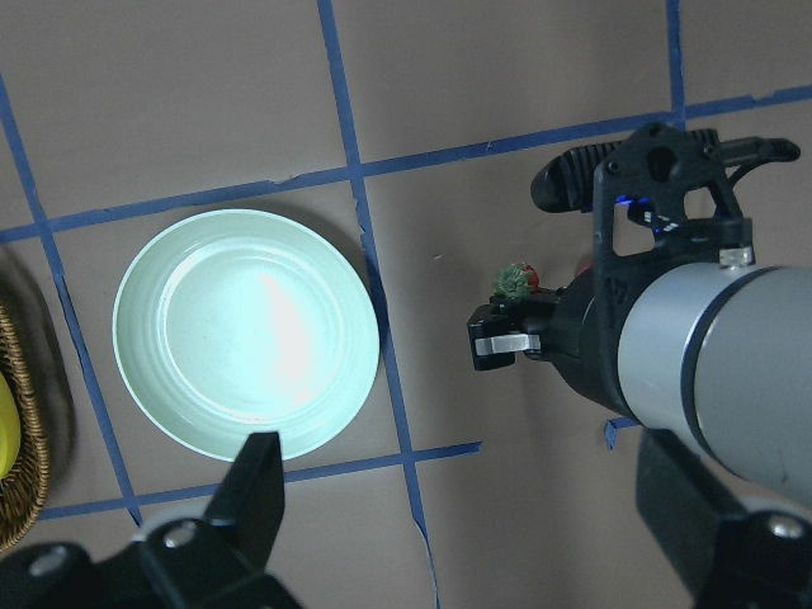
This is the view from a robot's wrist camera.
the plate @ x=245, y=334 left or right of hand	Left.
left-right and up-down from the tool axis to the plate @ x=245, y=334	150 millimetres left and 48 millimetres down.
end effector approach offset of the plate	293 millimetres.
